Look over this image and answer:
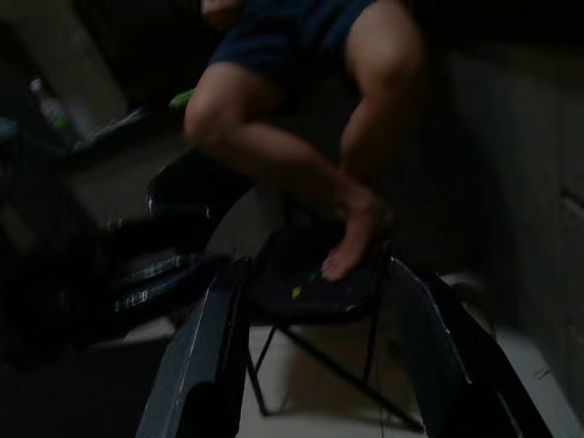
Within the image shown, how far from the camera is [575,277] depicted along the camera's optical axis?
53.4 cm

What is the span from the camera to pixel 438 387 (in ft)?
0.244

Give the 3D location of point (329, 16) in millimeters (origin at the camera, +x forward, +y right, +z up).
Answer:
(785, 83, 415)

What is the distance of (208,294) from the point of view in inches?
3.43

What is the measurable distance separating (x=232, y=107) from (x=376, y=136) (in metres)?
0.299

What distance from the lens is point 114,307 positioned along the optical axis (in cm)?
16.4

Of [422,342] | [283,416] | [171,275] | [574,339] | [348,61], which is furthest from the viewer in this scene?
[283,416]

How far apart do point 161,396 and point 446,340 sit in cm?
5.6

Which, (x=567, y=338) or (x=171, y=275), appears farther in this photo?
(x=567, y=338)

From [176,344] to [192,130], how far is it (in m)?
0.767

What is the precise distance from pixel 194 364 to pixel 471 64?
2.764ft

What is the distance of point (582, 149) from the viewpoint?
0.419m

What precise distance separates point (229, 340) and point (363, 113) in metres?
0.685

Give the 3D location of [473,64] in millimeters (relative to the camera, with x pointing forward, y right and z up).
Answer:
(733, 362, 294)

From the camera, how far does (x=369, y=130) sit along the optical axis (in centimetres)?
72.5

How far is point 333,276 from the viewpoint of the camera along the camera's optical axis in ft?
2.793

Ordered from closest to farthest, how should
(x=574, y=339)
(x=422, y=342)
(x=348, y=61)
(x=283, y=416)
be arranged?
(x=422, y=342), (x=574, y=339), (x=348, y=61), (x=283, y=416)

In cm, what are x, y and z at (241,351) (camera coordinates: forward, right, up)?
(7.9, -1.1, -3.0)

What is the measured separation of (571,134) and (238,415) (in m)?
0.512

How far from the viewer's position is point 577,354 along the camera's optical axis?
624 mm

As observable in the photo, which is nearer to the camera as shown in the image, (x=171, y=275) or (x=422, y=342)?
(x=422, y=342)

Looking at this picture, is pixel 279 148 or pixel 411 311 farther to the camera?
pixel 279 148

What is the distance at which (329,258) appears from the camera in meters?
0.891
